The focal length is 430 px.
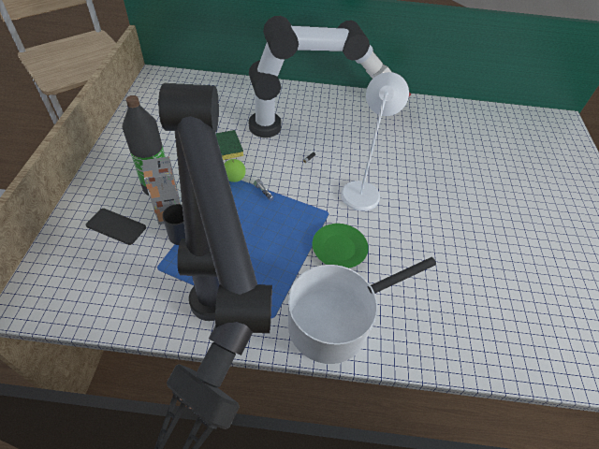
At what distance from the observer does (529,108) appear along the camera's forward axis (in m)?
1.673

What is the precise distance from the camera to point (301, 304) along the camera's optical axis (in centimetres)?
107.3

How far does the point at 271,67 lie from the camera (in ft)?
4.259

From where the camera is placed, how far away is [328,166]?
140.0 cm

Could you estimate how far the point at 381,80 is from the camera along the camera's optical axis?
118.1 cm

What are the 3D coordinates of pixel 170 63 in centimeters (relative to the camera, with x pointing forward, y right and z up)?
(170.2, -51.1, 64.2)

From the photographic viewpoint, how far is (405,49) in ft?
5.108

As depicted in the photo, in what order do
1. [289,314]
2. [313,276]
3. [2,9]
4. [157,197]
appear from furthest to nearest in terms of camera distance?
[2,9], [157,197], [313,276], [289,314]

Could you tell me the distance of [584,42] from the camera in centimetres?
147.2

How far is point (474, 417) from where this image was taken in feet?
5.149

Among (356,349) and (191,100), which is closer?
(191,100)

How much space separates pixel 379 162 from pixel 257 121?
434 millimetres

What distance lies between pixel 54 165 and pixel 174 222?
0.379m

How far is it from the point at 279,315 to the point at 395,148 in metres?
0.749

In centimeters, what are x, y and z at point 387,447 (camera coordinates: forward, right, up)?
(77.4, 16.0, -40.3)

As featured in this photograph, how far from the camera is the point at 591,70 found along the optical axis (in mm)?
1546

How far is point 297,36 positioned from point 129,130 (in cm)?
55.3

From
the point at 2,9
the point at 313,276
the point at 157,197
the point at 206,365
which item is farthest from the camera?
the point at 2,9

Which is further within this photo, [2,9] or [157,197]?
[2,9]

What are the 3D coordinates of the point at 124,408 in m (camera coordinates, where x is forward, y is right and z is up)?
(0.775, -0.316, -0.333)

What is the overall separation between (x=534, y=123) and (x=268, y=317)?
1.424 meters

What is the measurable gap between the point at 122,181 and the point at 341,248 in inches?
27.51

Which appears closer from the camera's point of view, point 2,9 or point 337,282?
point 337,282
